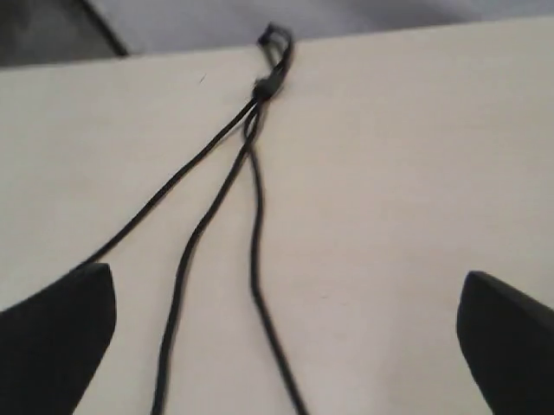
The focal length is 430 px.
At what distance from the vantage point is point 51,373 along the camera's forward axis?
3.59 inches

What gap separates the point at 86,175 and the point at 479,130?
0.434m

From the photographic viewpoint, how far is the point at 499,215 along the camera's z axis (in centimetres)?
33.5

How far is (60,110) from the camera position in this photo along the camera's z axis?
0.641m

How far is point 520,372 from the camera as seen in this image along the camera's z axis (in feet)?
0.306

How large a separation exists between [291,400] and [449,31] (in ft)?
1.435

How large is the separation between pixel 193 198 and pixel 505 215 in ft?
0.930

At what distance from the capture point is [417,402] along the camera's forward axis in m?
0.269

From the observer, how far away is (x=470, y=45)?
1.564ft

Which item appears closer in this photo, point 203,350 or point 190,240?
point 203,350

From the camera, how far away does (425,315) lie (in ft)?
0.989

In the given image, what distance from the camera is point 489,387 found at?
4.15 inches

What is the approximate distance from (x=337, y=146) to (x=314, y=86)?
0.110m

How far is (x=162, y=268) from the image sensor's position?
39.3 centimetres

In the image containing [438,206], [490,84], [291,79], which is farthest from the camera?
[291,79]

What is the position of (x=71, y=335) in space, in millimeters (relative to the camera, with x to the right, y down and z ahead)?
(-47, 33, 98)

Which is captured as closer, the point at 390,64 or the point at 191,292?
the point at 191,292

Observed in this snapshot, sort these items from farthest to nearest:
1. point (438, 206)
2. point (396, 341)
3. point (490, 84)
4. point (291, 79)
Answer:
1. point (291, 79)
2. point (490, 84)
3. point (438, 206)
4. point (396, 341)

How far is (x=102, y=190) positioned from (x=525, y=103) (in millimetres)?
446

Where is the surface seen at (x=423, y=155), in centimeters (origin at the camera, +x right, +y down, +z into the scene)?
(13.6, -3.3, 39.4)

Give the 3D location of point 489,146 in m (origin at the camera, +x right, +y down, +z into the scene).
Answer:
(0.189, -0.039, 0.380)

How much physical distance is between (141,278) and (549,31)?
1.591 ft

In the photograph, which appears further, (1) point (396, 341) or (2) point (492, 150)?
(2) point (492, 150)
